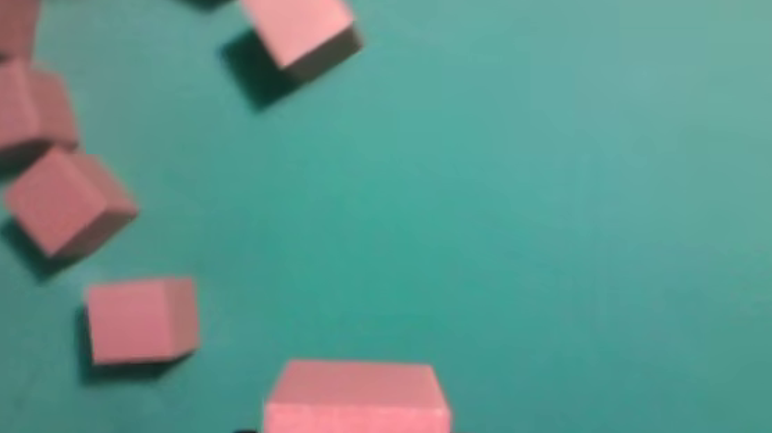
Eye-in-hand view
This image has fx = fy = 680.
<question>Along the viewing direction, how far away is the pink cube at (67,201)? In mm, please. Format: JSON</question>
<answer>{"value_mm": 249}</answer>
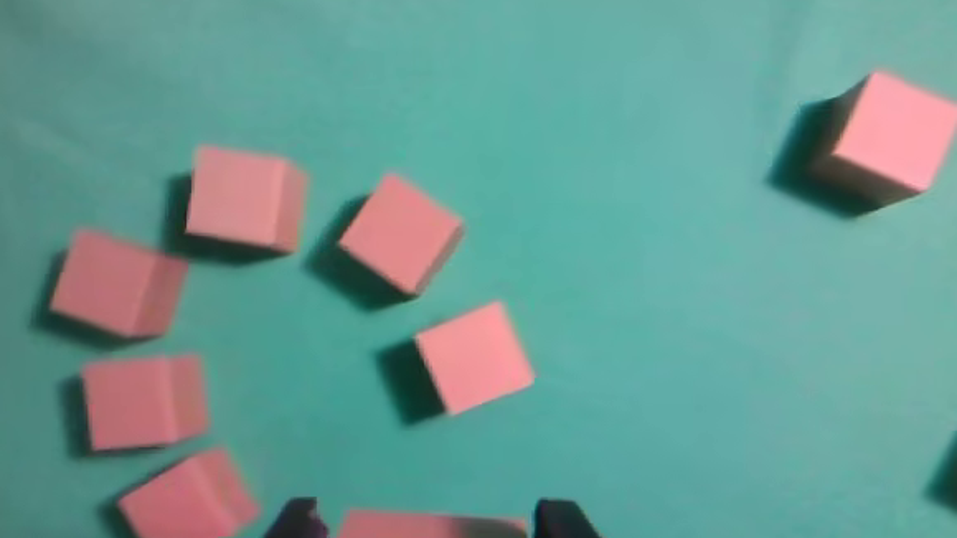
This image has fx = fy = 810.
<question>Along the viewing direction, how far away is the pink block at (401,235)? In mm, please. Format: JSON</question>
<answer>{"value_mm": 271}</answer>
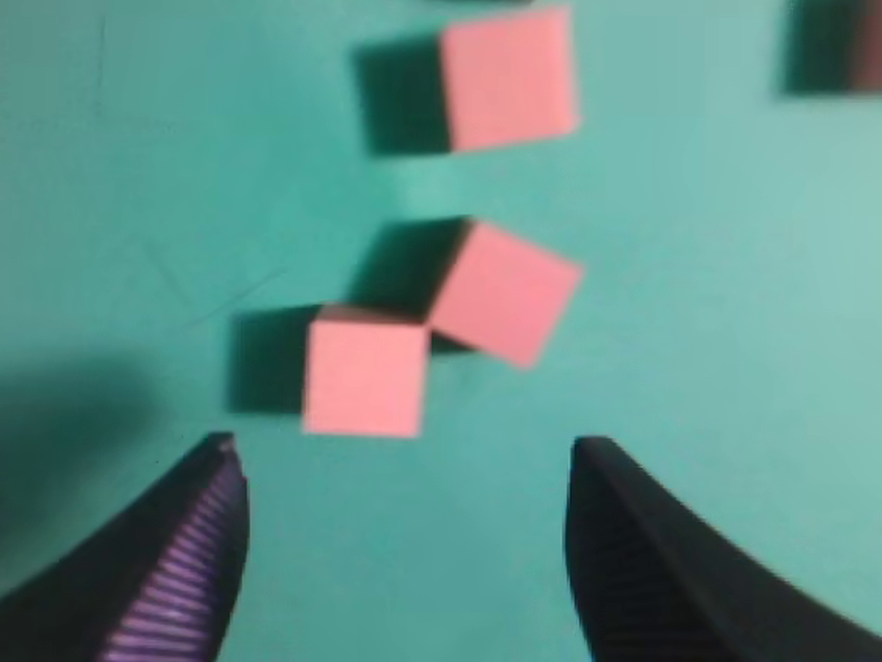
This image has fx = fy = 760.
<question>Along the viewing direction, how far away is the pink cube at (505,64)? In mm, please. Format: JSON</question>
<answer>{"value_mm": 197}</answer>
